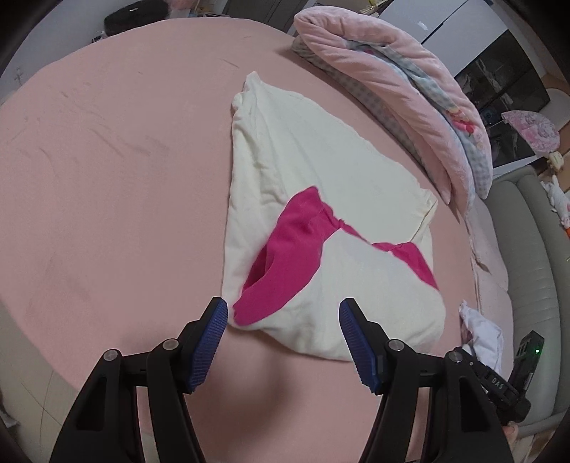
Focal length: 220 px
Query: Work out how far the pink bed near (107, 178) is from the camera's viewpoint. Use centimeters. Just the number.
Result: 17.8
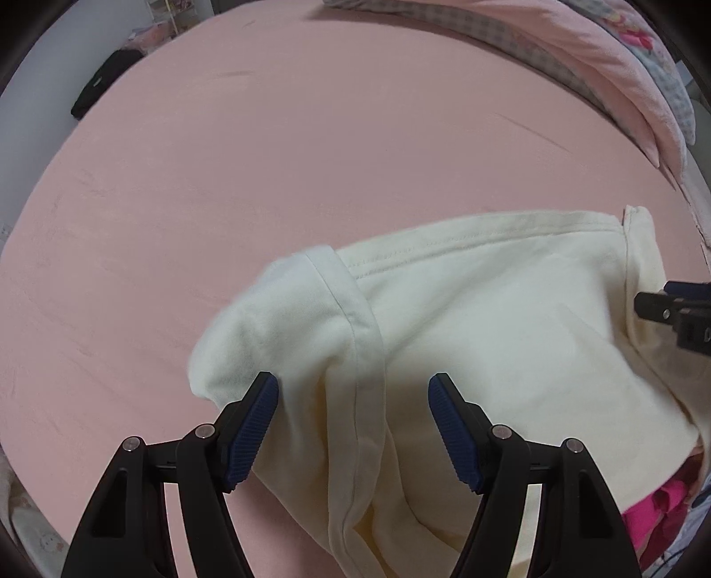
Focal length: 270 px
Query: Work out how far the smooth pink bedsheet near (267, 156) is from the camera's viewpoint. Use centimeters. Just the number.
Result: 16.1
